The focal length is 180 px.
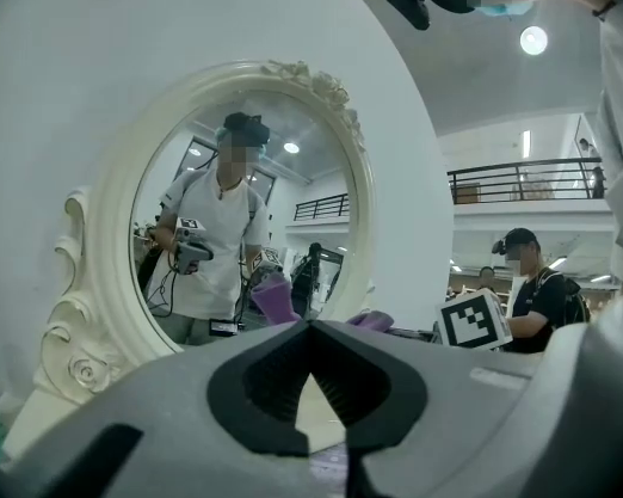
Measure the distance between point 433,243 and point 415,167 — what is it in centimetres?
45.2

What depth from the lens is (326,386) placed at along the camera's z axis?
0.312ft

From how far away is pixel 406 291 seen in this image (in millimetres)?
663

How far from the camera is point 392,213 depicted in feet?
1.78

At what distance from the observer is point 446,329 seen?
0.547 ft

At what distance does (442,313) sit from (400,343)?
0.15 m

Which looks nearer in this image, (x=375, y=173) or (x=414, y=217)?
(x=375, y=173)

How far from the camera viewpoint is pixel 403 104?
67.5 centimetres

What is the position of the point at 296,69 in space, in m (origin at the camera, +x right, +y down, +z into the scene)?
(-0.027, -0.358, 0.264)

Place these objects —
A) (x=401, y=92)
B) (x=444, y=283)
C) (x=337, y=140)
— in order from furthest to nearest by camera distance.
1. (x=444, y=283)
2. (x=401, y=92)
3. (x=337, y=140)

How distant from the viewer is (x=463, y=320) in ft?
0.52

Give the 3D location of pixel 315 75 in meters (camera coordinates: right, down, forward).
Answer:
(0.012, -0.371, 0.291)

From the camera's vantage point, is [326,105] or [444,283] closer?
[326,105]

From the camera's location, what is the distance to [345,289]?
1.479 feet

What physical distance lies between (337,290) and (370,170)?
32.5 centimetres

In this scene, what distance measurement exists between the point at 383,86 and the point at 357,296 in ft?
2.60

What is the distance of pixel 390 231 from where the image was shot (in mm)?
539

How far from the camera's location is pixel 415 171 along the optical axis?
28.23 inches

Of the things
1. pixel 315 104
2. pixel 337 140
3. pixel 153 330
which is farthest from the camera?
pixel 337 140

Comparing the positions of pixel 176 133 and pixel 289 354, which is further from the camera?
pixel 176 133

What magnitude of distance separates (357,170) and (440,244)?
998 millimetres

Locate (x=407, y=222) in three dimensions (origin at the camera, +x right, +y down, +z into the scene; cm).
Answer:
(36.4, -9.6, 63.5)

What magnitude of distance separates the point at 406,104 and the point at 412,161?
35.3cm
